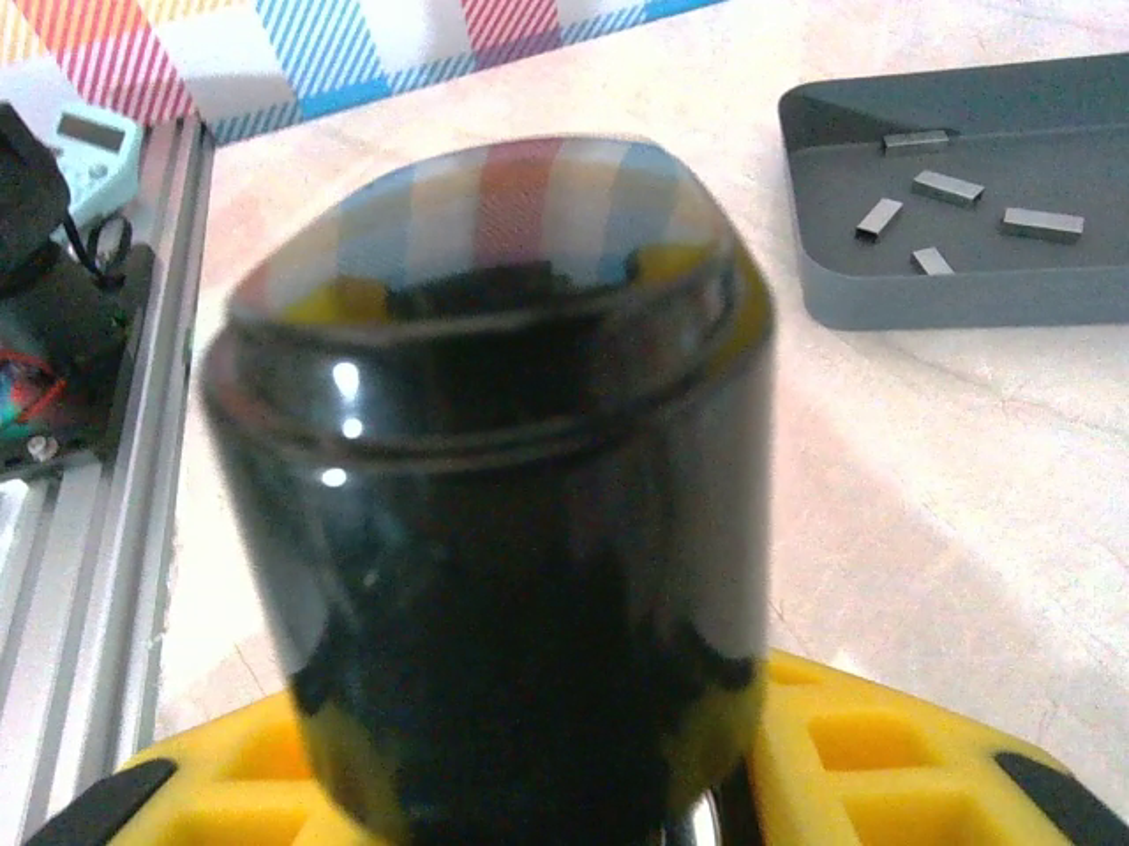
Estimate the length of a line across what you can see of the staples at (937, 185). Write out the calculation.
Actual size ≈ 3.6 cm
Opposite edges: (915, 179), (979, 198)
Apparent size = √((979 − 915)² + (198 − 179)²) = 67 px
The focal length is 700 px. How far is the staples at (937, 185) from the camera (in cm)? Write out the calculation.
Distance from the camera = focal length × actual size / apparent size = 700 × 3.6 / 67 = 37.6 cm
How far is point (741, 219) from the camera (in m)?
0.420
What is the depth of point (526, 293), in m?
0.052
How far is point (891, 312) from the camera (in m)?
0.333
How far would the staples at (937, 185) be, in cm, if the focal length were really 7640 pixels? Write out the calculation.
Distance from the camera = focal length × actual size / apparent size = 7640 × 3.6 / 67 = 410.5 cm
